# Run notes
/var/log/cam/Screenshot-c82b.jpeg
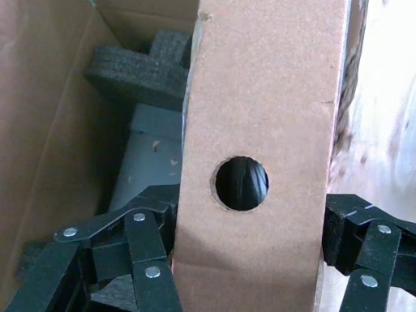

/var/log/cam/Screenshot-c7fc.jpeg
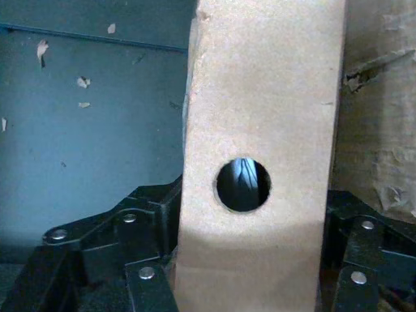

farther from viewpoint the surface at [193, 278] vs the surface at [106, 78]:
The surface at [106, 78].
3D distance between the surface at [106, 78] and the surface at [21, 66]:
5.6cm.
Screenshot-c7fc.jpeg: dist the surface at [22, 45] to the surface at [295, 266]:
22.3cm.
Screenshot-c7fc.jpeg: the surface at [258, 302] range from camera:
12.0cm.
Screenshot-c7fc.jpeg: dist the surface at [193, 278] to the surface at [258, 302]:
2.4cm.
